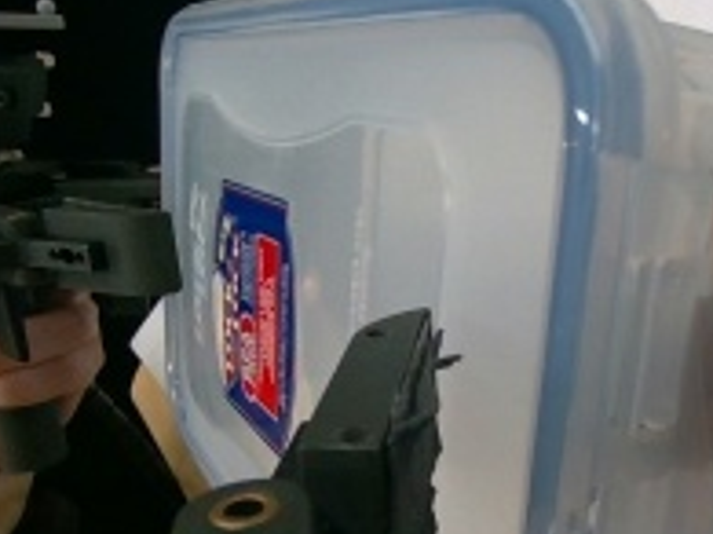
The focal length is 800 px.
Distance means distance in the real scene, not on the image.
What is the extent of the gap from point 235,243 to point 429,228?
0.377 ft

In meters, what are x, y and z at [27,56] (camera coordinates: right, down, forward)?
(-0.115, -0.075, 0.321)

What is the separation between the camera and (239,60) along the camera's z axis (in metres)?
0.214

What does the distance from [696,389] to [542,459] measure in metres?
0.021

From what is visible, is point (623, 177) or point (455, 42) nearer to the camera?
point (623, 177)

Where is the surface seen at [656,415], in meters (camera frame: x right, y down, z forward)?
(0.034, 0.017, 0.085)

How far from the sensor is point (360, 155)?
0.154 metres

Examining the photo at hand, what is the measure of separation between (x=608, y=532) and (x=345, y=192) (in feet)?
0.318

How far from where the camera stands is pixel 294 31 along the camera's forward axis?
0.589ft

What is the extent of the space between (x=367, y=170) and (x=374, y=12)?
0.099 ft

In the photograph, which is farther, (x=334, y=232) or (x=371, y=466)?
(x=334, y=232)

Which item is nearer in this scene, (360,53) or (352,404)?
(352,404)

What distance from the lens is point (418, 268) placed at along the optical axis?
0.421ft

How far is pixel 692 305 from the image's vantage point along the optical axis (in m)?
0.085

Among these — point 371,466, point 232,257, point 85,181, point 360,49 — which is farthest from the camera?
point 85,181

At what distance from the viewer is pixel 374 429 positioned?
7.3cm

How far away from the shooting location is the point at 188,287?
10.74 inches

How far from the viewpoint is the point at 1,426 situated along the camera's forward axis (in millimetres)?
324

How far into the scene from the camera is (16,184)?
30.1cm

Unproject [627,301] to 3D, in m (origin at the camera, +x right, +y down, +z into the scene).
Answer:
(0.029, 0.004, 0.081)

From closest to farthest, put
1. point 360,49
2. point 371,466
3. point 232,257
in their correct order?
point 371,466 < point 360,49 < point 232,257

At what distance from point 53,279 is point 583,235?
202 millimetres
